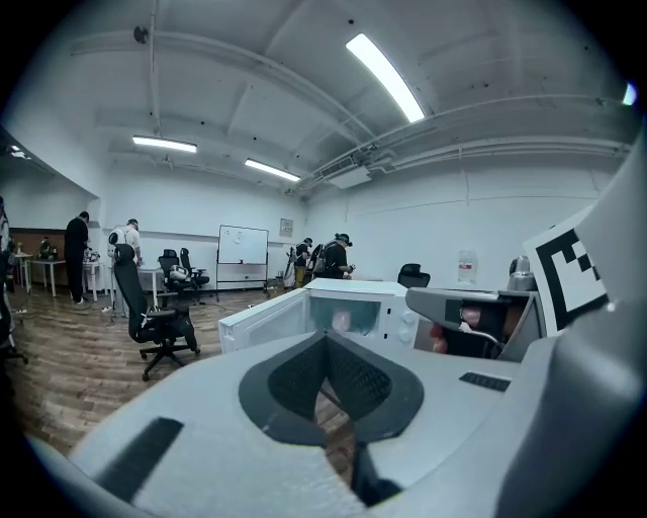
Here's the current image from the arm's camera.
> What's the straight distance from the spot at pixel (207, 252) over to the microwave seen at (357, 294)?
My estimate is 4.03m.
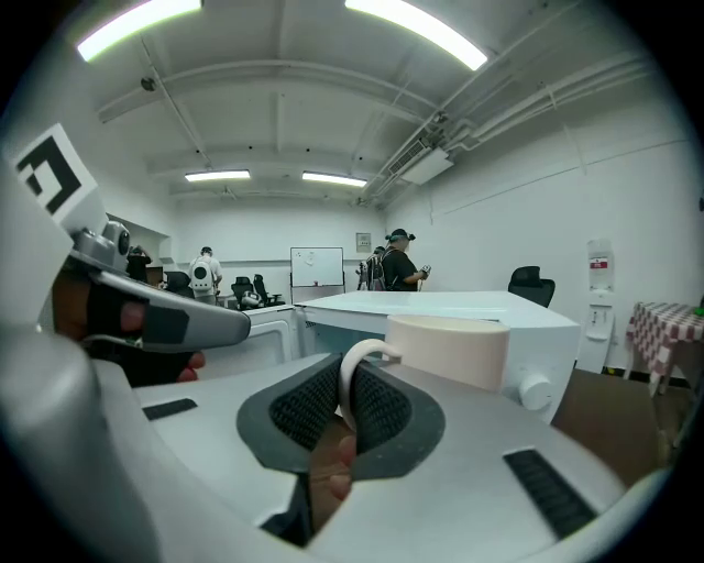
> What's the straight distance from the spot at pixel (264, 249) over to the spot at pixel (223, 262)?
My estimate is 1.05m.
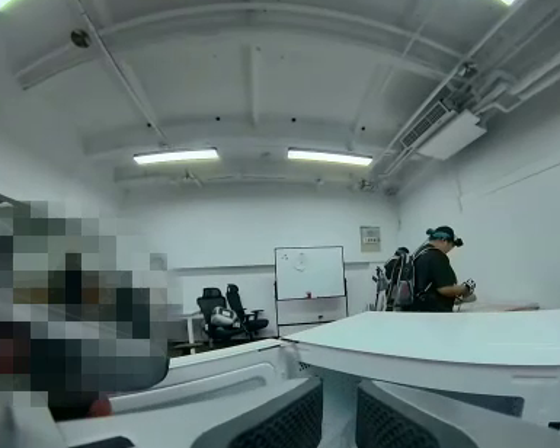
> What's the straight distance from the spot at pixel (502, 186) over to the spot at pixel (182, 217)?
My estimate is 5.06m.
